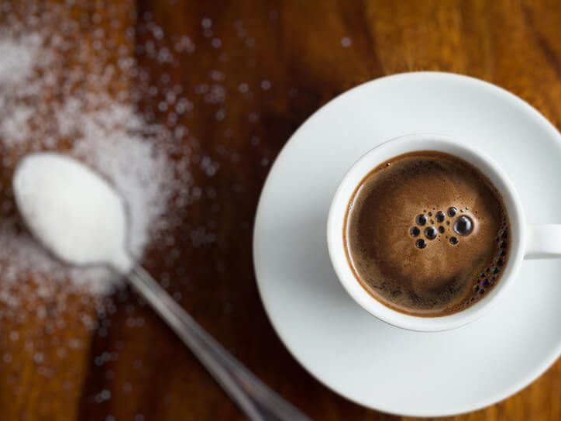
How far off is the white coffee cup at (x=520, y=232) from whoever took this picture? (in centimetres)
29 cm

